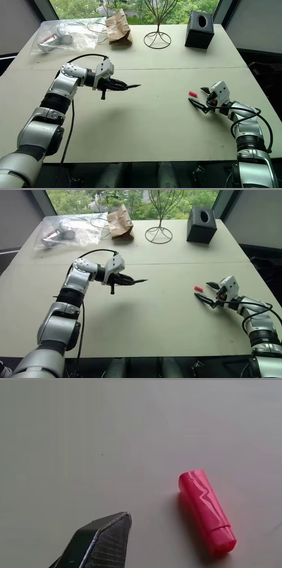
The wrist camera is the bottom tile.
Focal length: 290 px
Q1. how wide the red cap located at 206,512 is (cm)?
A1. 1.1 centimetres

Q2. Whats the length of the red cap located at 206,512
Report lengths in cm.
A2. 3.4 centimetres

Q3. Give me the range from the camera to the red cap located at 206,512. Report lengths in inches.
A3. 3.9 inches

